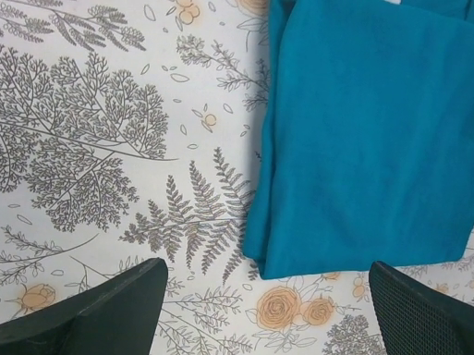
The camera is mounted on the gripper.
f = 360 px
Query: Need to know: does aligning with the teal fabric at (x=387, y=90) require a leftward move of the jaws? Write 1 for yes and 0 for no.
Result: 0
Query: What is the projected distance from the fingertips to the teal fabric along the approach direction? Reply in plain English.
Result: That'd be 6.3 inches.
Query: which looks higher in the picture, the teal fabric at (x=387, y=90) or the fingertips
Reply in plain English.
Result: In the picture, the teal fabric at (x=387, y=90) appears higher than the fingertips.
